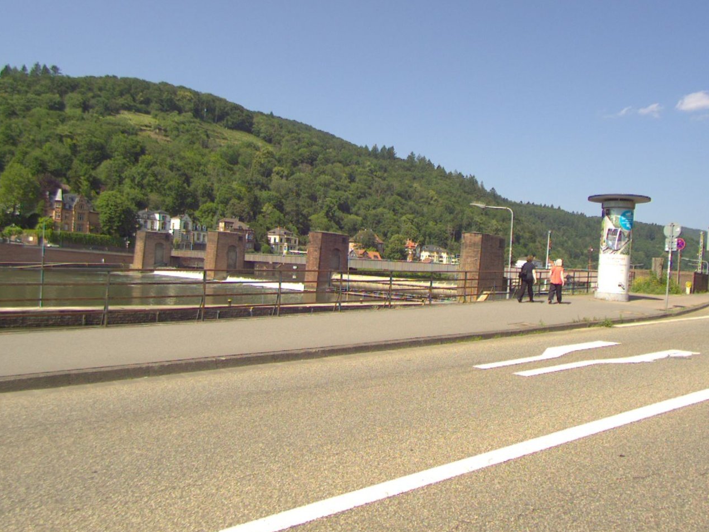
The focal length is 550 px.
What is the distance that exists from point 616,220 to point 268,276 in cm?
1712

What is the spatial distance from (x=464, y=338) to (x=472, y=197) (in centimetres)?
1306

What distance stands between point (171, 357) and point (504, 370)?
4.79 meters

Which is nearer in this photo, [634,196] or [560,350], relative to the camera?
[560,350]

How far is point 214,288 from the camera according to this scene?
38.3 feet

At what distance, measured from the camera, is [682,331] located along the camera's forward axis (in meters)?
13.9

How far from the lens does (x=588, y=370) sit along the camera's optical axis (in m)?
8.33

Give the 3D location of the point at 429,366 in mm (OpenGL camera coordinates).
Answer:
(1129, -1465, -8354)

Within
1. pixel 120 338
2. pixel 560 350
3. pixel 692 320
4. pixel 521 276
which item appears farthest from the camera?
pixel 521 276

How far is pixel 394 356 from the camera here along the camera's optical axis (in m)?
9.09

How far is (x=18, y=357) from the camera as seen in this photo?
6.87 meters

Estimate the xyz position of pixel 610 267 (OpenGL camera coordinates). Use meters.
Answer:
(10.79, -0.07, -23.67)

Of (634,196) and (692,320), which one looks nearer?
(692,320)

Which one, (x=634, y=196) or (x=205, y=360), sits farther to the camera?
(x=634, y=196)

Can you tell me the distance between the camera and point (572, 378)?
7468mm

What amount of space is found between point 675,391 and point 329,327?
6018mm

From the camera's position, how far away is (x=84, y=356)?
7.30 metres

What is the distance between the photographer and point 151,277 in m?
10.7

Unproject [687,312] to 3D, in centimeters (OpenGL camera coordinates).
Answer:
(1148, -156, -1951)

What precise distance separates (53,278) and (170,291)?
7.29 feet

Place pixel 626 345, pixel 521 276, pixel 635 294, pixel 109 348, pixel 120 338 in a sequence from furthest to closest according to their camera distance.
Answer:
pixel 635 294, pixel 521 276, pixel 626 345, pixel 120 338, pixel 109 348

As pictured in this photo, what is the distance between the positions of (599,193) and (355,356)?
1858 cm

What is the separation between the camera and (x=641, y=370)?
8379mm
